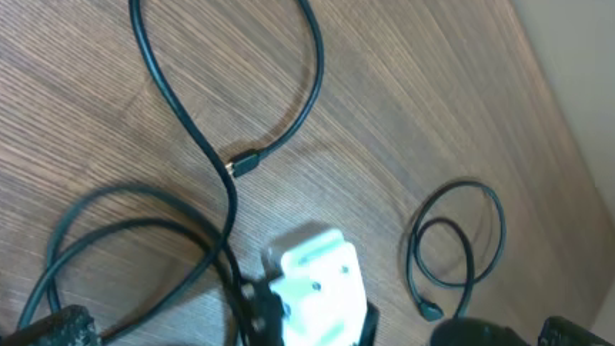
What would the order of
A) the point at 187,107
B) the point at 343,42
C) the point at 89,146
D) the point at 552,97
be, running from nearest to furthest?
1. the point at 89,146
2. the point at 187,107
3. the point at 343,42
4. the point at 552,97

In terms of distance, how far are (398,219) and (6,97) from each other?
33.6cm

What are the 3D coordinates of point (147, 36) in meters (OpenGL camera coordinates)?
(-0.095, 0.081, -0.278)

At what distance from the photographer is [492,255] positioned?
58.3 centimetres

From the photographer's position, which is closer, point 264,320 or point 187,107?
point 264,320

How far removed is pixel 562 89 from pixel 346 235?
361 millimetres

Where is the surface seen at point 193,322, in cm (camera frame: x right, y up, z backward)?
(-8.4, -11.0, -34.3)

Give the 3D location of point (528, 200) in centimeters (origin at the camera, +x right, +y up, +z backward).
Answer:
(29.6, -3.7, -60.6)

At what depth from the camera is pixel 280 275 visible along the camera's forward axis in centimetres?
23.5

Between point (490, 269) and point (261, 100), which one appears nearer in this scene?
point (261, 100)

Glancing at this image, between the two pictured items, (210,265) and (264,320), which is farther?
(210,265)

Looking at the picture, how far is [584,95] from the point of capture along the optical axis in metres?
0.56

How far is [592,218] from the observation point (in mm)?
752

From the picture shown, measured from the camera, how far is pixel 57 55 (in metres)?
0.25

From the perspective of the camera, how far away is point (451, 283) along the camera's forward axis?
540 millimetres

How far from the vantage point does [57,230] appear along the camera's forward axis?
27.4cm

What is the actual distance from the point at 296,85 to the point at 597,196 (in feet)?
2.09

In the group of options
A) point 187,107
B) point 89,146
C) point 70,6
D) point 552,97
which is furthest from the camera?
point 552,97

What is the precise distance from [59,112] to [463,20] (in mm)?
361

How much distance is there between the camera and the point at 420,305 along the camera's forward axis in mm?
508

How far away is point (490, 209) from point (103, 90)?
0.45 meters

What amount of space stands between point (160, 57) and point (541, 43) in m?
0.43

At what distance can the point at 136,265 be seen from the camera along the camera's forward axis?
307 millimetres
